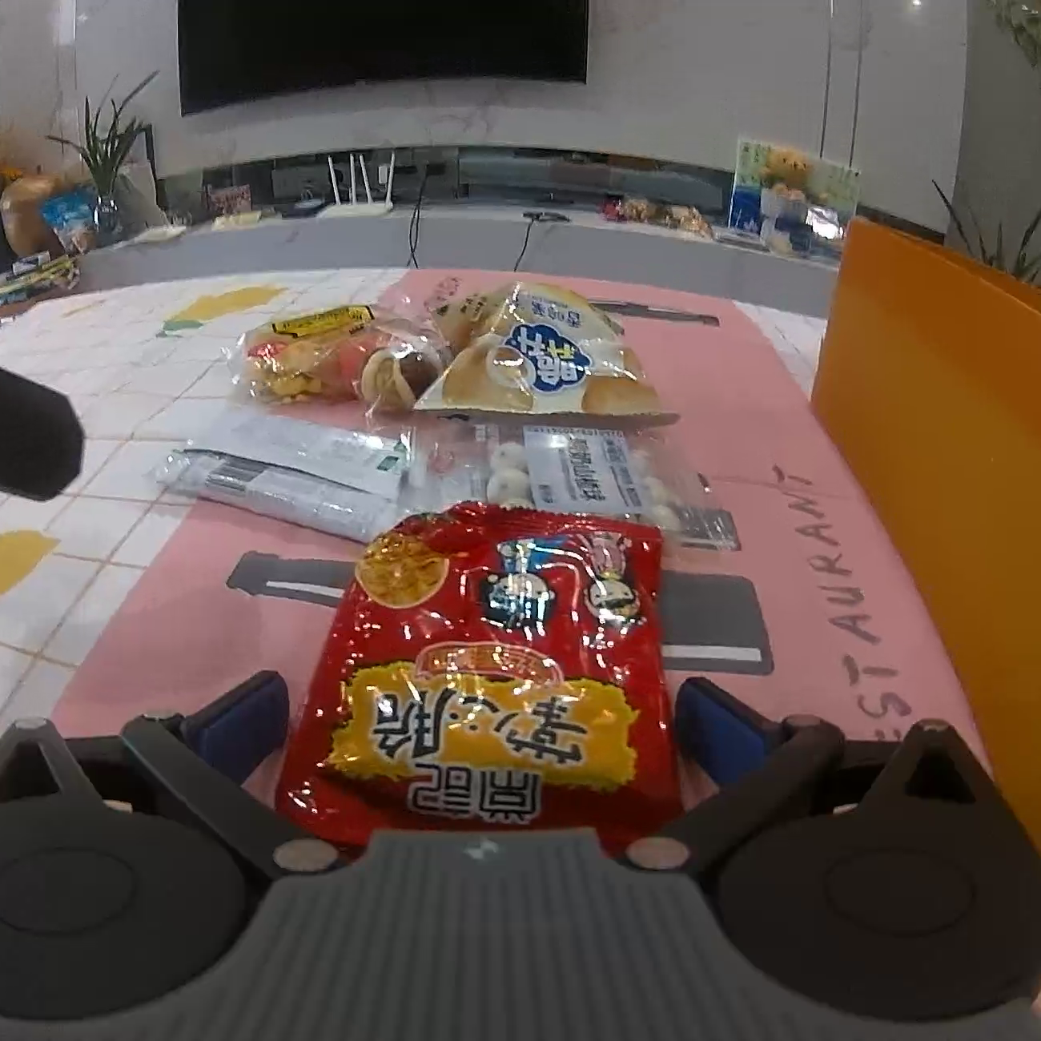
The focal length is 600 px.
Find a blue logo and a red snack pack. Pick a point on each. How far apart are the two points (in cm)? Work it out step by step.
Blue logo: at (557, 359), depth ~ 24.8 cm
Red snack pack: at (486, 685), depth ~ 11.7 cm
Gap in the image plane ~ 11.0 cm
Depth gap = 24.8 - 11.7 = 13.1 cm
Total distance = sqrt(gap in the image plane**2 + depth gap**2) = sqrt(11.0**2 + 13.1**2) = 17.1 cm
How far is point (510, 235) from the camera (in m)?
1.33
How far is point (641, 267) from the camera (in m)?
1.33
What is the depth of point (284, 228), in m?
1.38
